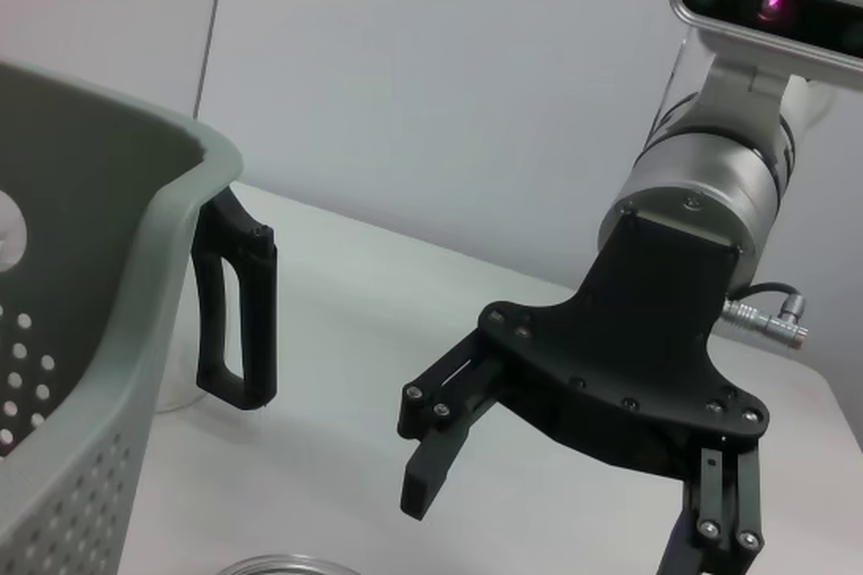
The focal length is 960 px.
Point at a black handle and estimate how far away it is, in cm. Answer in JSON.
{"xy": [228, 235], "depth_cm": 44.1}
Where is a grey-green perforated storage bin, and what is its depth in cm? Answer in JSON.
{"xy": [7, 384], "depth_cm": 29.9}
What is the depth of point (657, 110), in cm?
78.9
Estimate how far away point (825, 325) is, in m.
0.809
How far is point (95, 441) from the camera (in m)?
0.179
